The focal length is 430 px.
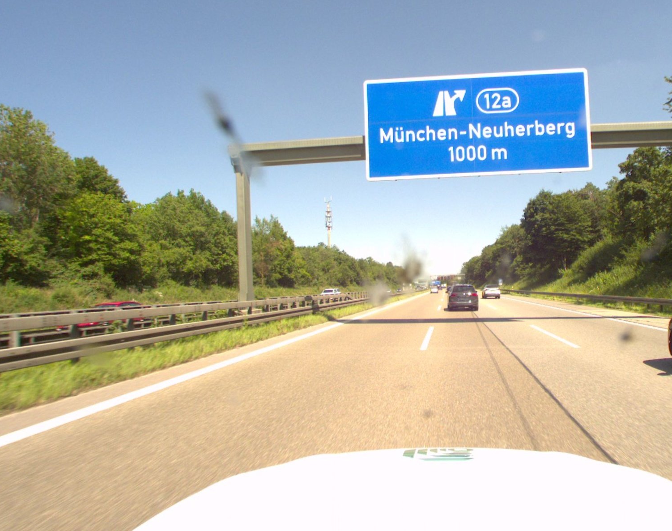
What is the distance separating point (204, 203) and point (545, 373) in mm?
67529

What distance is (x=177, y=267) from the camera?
58.0m

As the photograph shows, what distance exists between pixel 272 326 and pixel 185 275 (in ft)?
158

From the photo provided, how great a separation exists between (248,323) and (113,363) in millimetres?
5653

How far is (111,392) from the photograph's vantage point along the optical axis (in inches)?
284

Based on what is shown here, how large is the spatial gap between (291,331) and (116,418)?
10050 mm

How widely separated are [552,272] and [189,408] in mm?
65667

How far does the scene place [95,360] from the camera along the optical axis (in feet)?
30.2

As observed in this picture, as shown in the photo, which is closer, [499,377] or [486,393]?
[486,393]

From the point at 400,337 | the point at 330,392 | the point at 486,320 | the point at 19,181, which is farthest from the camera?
the point at 19,181

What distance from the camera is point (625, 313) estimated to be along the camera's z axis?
19632 mm

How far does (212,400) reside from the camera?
6405 mm

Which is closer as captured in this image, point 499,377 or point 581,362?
point 499,377

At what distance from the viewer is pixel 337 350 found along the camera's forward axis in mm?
10678

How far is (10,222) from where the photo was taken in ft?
136

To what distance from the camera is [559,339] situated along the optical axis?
35.5 feet

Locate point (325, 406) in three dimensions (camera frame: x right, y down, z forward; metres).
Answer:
(-0.08, 1.84, 5.80)

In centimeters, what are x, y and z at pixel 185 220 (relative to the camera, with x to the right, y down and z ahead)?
(-1857, -566, 6267)

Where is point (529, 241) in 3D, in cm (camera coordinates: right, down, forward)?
(3051, -382, 6356)

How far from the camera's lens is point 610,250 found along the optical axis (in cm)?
4208

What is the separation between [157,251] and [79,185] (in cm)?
1089

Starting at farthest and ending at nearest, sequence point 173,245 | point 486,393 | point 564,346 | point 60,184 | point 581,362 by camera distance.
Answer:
1. point 173,245
2. point 60,184
3. point 564,346
4. point 581,362
5. point 486,393

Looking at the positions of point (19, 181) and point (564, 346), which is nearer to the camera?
point (564, 346)
